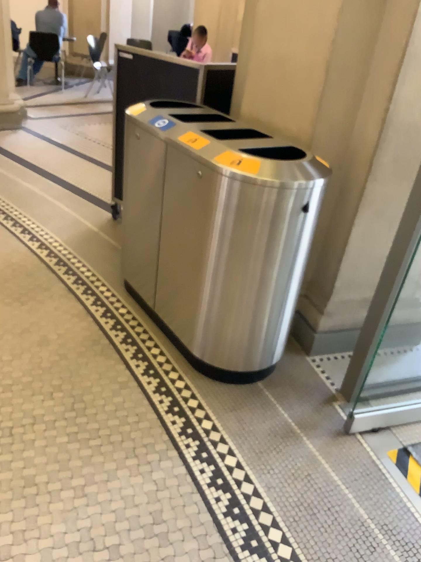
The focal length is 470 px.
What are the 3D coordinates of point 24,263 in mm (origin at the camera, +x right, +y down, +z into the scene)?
(-1131, -96, 2857)

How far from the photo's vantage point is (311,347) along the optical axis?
2.43 m

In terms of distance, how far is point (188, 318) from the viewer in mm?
2131

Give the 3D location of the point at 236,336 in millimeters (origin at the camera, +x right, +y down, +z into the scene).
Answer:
(108, 241, 2020)

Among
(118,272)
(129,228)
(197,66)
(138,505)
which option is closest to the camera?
(138,505)

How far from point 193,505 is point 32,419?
2.36ft

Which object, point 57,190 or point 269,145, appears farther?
point 57,190

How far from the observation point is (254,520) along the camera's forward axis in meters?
1.61

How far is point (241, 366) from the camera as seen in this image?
2.11 m

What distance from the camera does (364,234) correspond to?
7.38ft

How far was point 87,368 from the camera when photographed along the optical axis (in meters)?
2.15

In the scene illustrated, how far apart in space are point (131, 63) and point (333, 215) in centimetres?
158

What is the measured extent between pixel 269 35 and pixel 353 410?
1.76 m

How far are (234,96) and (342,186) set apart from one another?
769 millimetres

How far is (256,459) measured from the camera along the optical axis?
1.83 meters

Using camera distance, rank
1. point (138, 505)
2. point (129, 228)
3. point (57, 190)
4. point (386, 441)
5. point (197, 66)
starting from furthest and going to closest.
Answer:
point (57, 190) > point (197, 66) > point (129, 228) > point (386, 441) > point (138, 505)

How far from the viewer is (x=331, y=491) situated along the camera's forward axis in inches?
68.7

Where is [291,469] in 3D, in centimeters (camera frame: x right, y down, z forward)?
(31, 73, 181)

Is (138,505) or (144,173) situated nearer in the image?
(138,505)

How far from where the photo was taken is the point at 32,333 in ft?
7.59

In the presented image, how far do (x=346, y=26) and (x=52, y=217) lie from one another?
2.36 m

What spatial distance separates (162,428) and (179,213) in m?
0.89

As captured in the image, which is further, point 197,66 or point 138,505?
point 197,66
